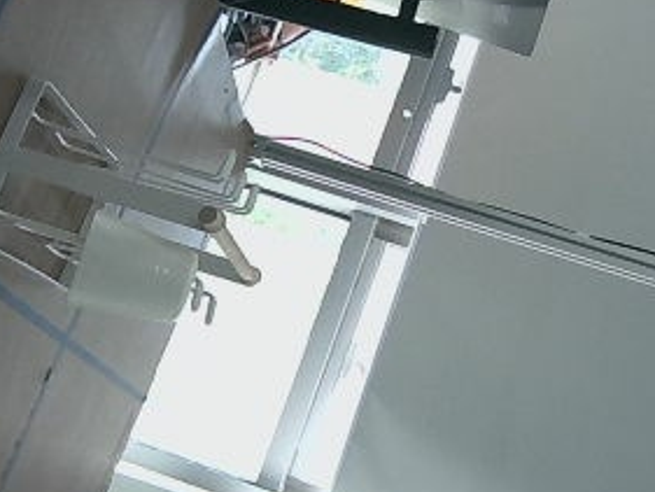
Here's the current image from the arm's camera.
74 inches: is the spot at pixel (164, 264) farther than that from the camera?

No

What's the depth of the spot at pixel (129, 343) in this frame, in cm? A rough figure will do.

Approx. 130 centimetres

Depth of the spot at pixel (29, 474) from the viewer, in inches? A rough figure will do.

Approx. 43 inches

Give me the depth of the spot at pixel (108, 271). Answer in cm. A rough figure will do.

Approx. 78 centimetres

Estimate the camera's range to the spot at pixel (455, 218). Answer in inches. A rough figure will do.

Approx. 59 inches

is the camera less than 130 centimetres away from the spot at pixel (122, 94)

Yes

